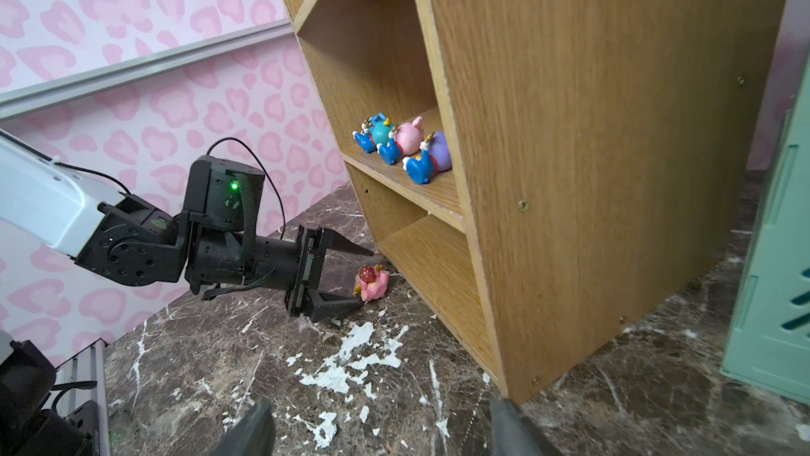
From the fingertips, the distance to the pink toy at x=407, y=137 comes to 252 millimetres.
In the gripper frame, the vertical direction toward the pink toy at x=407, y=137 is up.
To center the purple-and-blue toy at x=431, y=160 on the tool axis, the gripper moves 37 millimetres right and 34 millimetres up.
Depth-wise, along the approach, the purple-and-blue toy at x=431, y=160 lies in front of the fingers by 175 millimetres.
